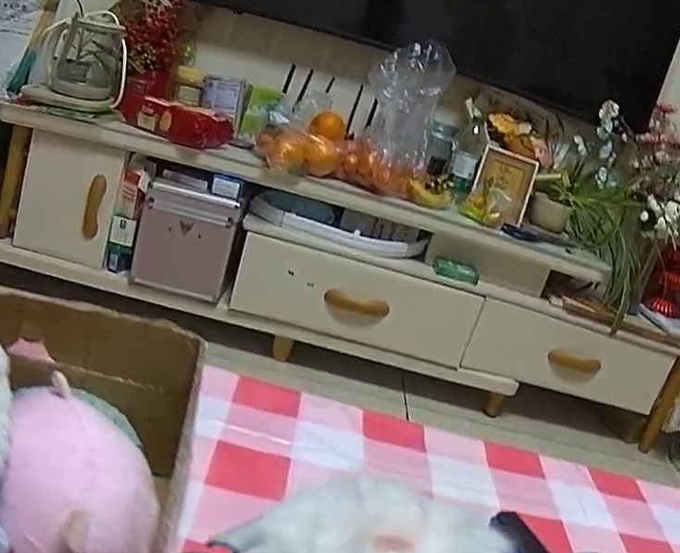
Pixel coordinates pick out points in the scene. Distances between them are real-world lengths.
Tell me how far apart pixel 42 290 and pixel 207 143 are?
19.26 inches

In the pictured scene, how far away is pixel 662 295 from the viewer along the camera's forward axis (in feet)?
4.949

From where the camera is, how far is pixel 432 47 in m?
1.306

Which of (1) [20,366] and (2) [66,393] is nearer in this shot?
(2) [66,393]

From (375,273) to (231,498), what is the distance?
952mm

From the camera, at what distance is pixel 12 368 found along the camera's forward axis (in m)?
0.329

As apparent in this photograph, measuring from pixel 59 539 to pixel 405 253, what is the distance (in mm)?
1172

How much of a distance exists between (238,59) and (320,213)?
0.411m

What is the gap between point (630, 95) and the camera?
1.409m

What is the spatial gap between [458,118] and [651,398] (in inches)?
29.53

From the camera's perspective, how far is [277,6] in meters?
1.376

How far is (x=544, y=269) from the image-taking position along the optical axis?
1.342 metres

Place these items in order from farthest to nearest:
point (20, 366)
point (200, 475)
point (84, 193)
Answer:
point (84, 193) > point (200, 475) > point (20, 366)

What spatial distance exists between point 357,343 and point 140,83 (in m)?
0.705

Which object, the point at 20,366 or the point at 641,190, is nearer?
the point at 20,366

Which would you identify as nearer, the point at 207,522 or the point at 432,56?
the point at 207,522

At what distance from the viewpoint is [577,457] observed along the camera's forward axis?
134.6cm

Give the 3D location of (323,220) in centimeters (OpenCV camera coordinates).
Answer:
(-3.3, -11.2, 136.6)

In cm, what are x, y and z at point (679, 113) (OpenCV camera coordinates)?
(79.2, -41.0, 146.0)

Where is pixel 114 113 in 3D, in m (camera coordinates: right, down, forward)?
(-0.464, -0.343, 1.338)

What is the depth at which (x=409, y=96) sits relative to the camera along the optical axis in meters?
1.234

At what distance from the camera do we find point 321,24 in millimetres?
1387

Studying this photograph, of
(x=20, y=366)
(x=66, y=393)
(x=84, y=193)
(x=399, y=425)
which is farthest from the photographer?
(x=84, y=193)
